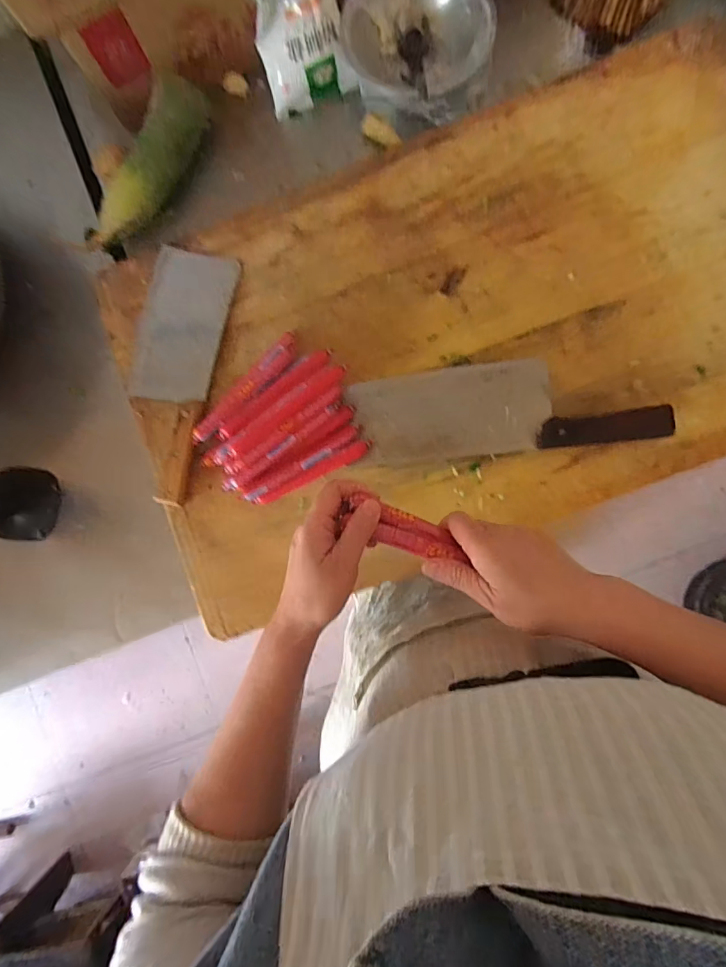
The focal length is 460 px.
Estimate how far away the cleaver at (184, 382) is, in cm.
48.7
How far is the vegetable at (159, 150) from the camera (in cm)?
55.3
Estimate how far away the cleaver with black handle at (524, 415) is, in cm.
47.3
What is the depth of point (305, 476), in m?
0.467
